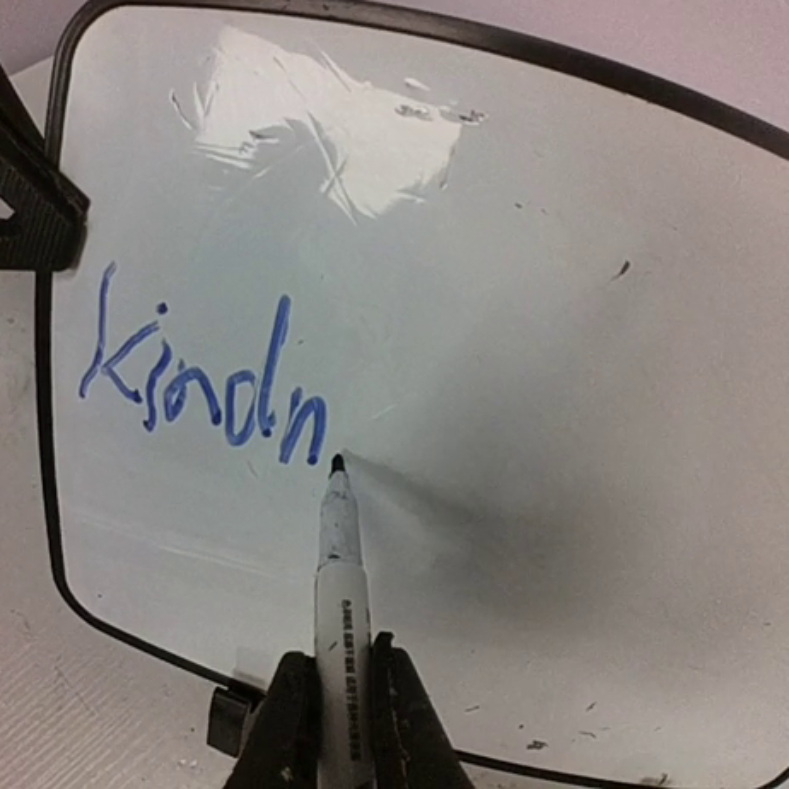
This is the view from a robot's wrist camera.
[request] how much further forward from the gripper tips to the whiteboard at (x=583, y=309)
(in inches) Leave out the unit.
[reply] 1.8
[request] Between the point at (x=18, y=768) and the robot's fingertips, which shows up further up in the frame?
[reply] the robot's fingertips
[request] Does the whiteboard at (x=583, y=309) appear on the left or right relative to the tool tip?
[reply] right
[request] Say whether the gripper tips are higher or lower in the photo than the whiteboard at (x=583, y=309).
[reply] lower
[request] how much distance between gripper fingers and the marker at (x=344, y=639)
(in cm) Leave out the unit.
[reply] 1.1
